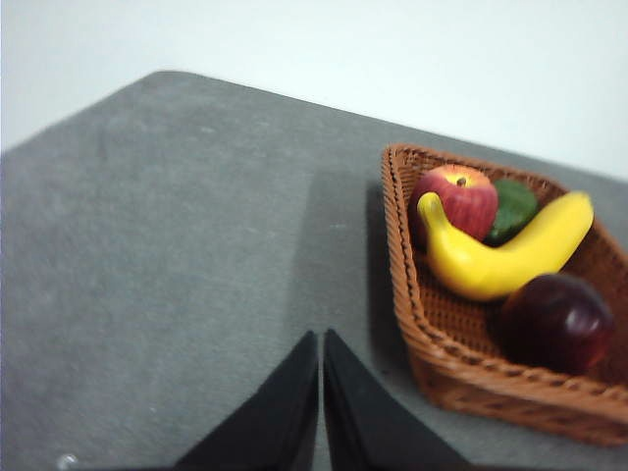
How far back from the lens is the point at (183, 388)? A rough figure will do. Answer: About 0.24m
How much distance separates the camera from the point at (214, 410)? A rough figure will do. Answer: About 0.23m
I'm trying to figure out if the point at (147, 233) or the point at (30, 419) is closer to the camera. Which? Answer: The point at (30, 419)
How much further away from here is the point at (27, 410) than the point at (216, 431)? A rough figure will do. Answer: About 0.13m
